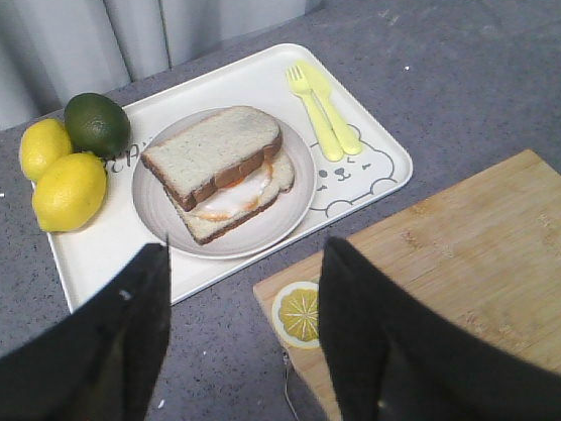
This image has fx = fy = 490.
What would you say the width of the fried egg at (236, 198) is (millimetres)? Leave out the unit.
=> 31
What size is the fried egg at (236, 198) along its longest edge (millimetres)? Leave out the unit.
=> 83
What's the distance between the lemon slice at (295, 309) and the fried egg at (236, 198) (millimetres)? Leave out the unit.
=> 126
